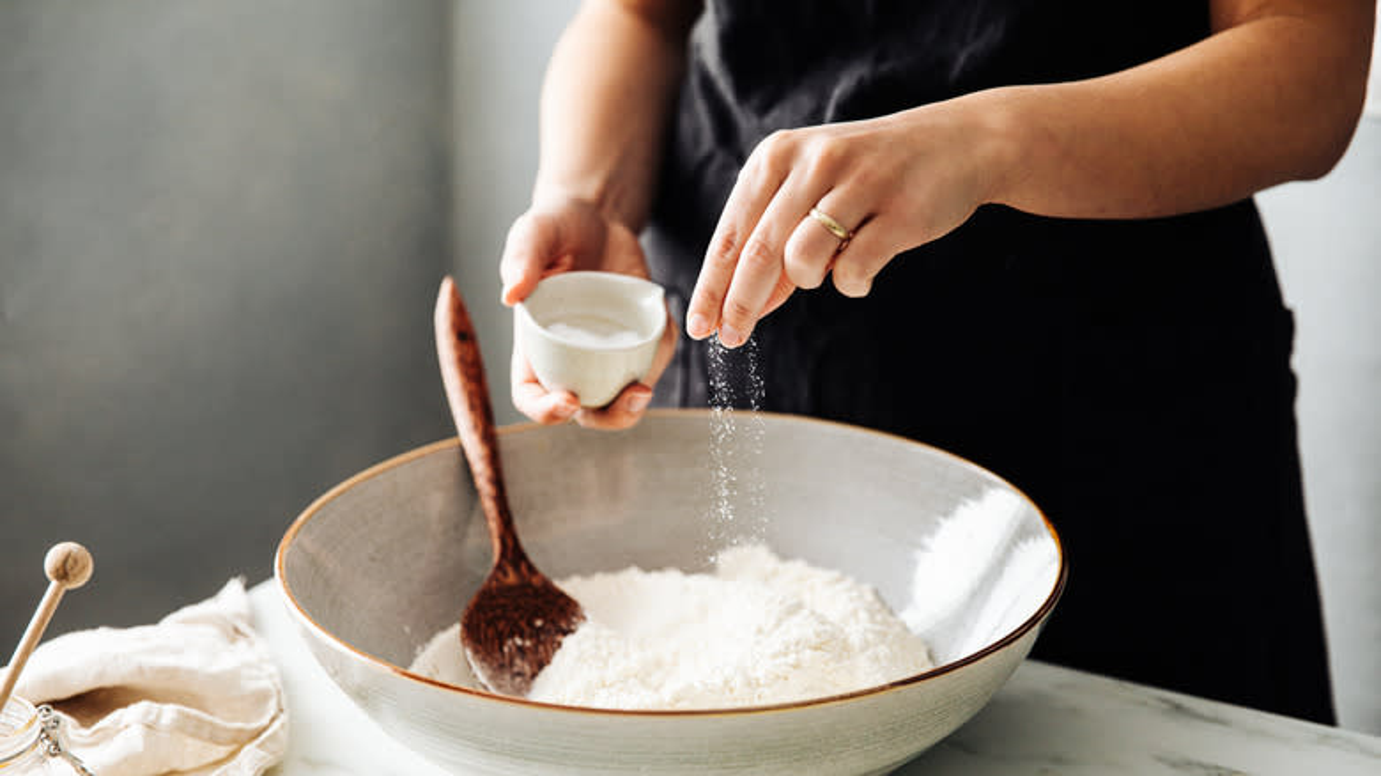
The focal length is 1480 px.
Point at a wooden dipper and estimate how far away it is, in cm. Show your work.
Location: (514, 580)
Edges: (447, 279), (524, 693)
Size in pixels = sqrt((524 - 447)^2 + (693 - 279)^2) = 421 px
Actual size: about 22.0 cm
Distance = focal length * actual size / size in pixels = 1480 * 22.0 / 421 = 77.3 cm
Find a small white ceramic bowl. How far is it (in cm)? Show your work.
Location: (590, 332)
Edges: (517, 344), (664, 321)
Size in pixels = sqrt((664 - 517)^2 + (344 - 321)^2) = 149 px
Actual size: about 8.4 cm
Distance = focal length * actual size / size in pixels = 1480 * 8.4 / 149 = 83.4 cm
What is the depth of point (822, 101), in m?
0.888
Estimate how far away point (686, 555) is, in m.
0.839
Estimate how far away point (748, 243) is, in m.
0.667
